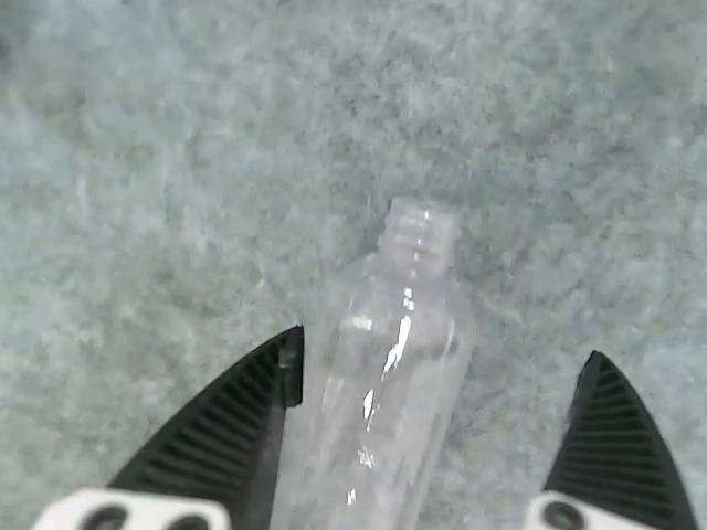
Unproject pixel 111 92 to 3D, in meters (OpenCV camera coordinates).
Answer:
(-0.068, -0.047, 0.135)

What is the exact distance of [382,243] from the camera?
151mm

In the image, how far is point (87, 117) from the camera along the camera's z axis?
0.446 ft

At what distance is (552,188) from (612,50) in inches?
1.63

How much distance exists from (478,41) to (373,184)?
0.161 feet

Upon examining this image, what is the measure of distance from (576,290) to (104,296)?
0.480 feet

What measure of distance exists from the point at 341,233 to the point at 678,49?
0.112 meters

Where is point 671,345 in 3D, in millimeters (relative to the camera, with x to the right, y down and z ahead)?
(105, 27, 171)

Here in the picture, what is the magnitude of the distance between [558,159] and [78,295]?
5.84 inches

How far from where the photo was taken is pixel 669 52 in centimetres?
14.5

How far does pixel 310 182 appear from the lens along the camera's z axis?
145 mm

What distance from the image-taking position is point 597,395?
10.6 centimetres

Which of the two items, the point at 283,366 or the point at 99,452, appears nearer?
the point at 283,366

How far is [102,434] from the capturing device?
0.160 m

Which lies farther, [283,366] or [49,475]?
[49,475]

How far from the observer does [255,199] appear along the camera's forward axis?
14.5 cm

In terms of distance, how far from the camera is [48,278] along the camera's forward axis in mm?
146

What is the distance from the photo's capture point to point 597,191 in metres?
0.154

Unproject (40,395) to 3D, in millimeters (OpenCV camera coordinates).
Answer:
(-101, 40, 155)

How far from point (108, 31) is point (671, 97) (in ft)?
0.523
